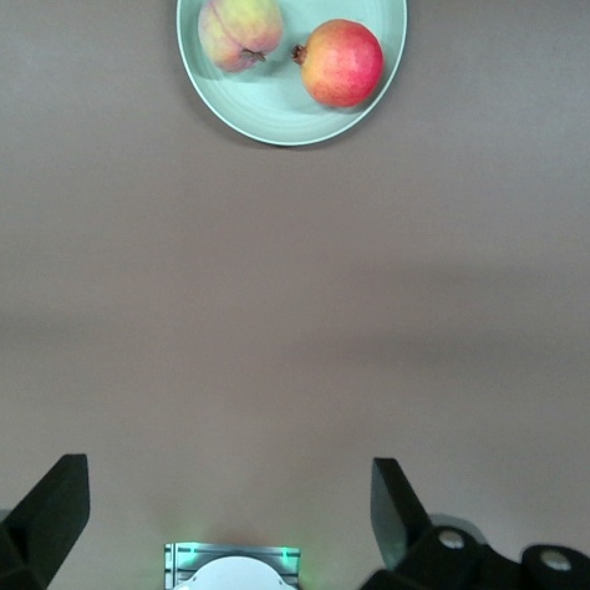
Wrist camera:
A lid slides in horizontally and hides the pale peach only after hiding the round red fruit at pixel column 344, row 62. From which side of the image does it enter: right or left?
right
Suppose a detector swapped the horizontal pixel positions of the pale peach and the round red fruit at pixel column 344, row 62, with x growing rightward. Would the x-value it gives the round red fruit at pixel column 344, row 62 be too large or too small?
too small
